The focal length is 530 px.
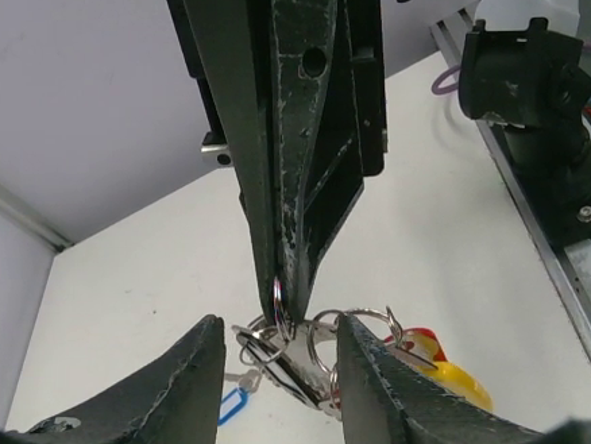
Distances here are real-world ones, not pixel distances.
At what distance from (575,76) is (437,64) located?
28.2cm

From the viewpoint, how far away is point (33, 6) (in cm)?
66.6

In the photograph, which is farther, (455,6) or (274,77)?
(455,6)

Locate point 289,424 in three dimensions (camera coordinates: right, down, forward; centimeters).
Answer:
(-0.6, 18.6, 47.2)

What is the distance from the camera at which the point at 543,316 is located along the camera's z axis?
16.44 inches

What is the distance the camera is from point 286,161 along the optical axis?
0.546 ft

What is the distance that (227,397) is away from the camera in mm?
525

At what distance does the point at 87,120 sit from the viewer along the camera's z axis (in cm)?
78.6

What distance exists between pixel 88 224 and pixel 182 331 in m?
0.41

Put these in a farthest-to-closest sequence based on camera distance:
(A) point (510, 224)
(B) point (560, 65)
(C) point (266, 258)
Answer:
(A) point (510, 224) → (B) point (560, 65) → (C) point (266, 258)

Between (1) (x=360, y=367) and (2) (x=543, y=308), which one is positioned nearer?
(1) (x=360, y=367)

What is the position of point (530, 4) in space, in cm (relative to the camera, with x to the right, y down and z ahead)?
(16.9, -15.6, 39.5)

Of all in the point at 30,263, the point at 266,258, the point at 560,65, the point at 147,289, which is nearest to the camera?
the point at 266,258

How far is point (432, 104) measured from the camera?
0.63 meters

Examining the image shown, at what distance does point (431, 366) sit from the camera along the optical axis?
17.1cm

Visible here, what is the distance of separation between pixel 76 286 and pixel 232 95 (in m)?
0.72

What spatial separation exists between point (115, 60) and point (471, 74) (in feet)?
1.62

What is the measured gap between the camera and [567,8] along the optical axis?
396 millimetres

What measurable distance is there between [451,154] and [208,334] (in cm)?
49.3

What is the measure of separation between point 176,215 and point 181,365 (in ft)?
2.28

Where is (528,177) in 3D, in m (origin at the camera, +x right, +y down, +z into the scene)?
(0.213, -0.040, 0.493)

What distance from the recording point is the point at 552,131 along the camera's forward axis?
0.44m

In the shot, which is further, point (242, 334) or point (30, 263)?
point (30, 263)
